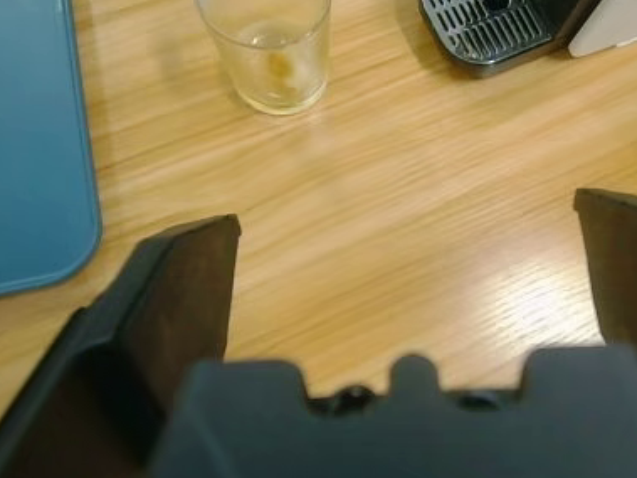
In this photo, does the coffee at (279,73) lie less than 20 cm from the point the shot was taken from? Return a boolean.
False
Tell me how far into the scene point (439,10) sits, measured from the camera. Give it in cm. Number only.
34
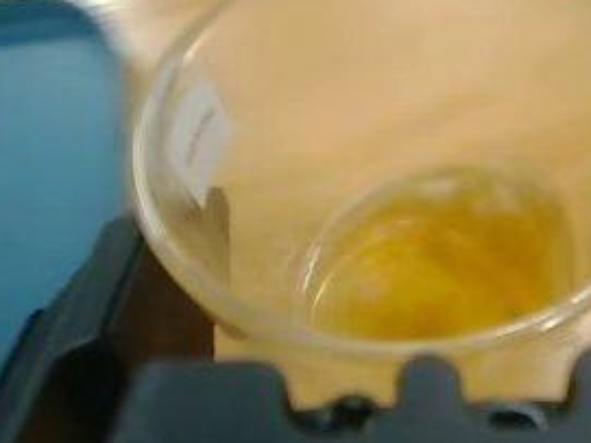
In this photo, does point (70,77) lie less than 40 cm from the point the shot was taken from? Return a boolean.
True
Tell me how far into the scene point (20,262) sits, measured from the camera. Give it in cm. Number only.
24
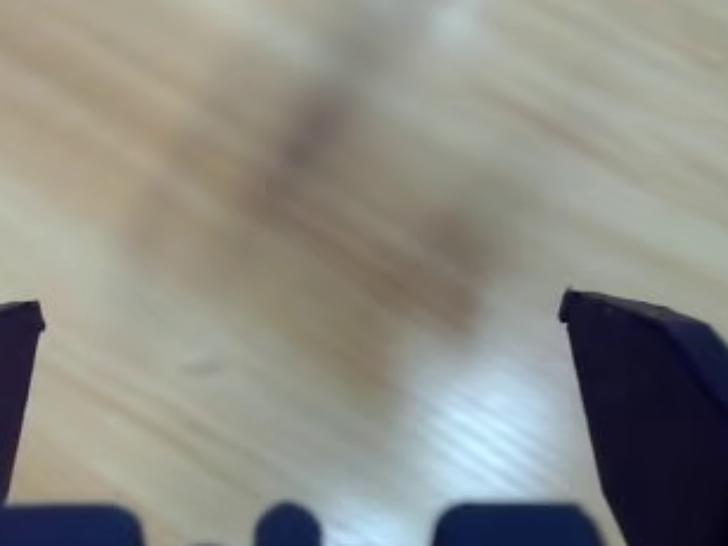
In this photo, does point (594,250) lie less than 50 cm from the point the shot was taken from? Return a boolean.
True
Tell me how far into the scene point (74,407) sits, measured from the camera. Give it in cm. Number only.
23
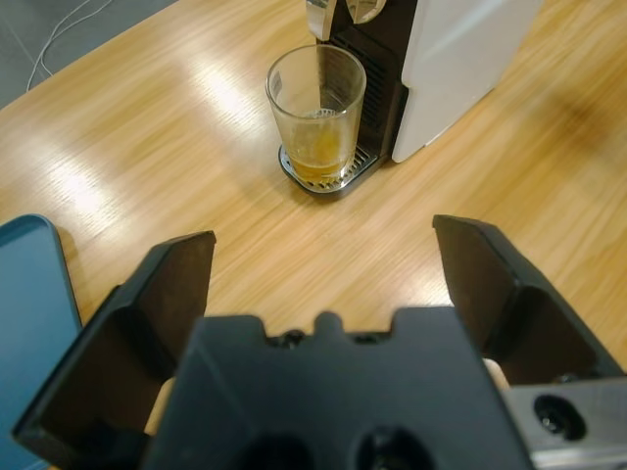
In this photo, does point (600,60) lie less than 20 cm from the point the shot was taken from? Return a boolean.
False
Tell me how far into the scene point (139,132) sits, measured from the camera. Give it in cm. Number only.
34
